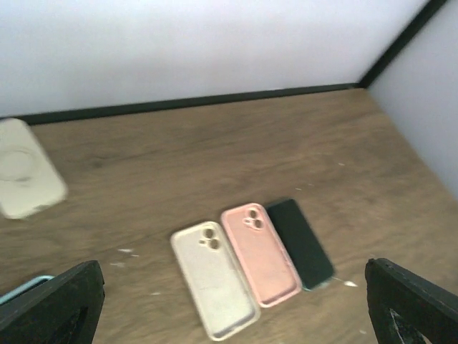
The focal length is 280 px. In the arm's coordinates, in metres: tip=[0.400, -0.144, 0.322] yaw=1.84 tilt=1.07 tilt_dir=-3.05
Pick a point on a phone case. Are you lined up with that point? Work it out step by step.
Phone case: at (226, 306)
Where the gripper would land if lowered vertically: (157, 343)
Offset right in the image ≈ 0.086 m
Offset up in the image ≈ 0.045 m
Image right, in the arm's axes = (cos(yaw), sin(yaw)) = (cos(1.84), sin(1.84)) = (-0.266, 0.964)
Image up, in the arm's axes = (-sin(yaw), cos(yaw)) = (-0.964, -0.266)
Move = offset right × image right + offset up × image up = 0.086 × (-0.266, 0.964) + 0.045 × (-0.964, -0.266) = (-0.066, 0.071) m
Goal = tip + move = (0.400, -0.144) + (-0.066, 0.071) = (0.334, -0.073) m
Length of the move = √((-0.066)² + 0.071²) = 0.097 m
Lined up (within 0.02 m)? 0.097 ≥ 0.02, so no
